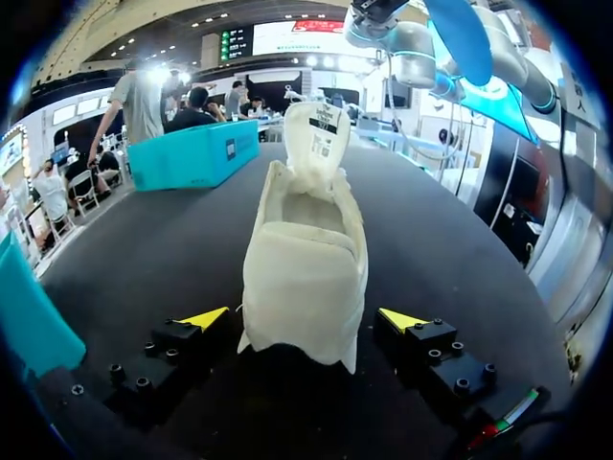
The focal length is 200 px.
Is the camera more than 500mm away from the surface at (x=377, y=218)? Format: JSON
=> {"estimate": false}
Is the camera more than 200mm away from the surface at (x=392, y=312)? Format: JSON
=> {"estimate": false}
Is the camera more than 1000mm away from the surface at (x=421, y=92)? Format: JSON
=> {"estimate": true}
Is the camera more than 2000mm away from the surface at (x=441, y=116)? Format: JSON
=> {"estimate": true}
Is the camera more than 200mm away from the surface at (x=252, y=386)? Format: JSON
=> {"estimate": false}
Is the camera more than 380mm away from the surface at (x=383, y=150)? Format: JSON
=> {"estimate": true}
